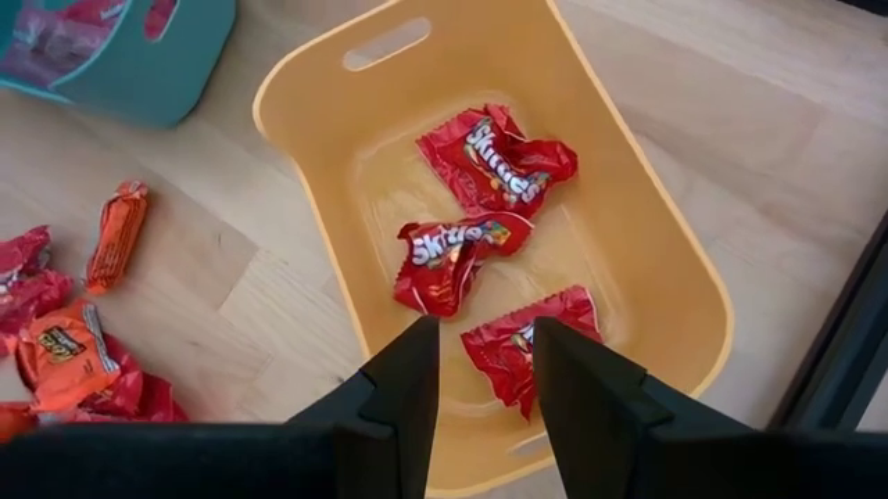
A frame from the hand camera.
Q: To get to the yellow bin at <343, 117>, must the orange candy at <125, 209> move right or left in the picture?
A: right
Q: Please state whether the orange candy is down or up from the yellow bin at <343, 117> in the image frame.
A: down
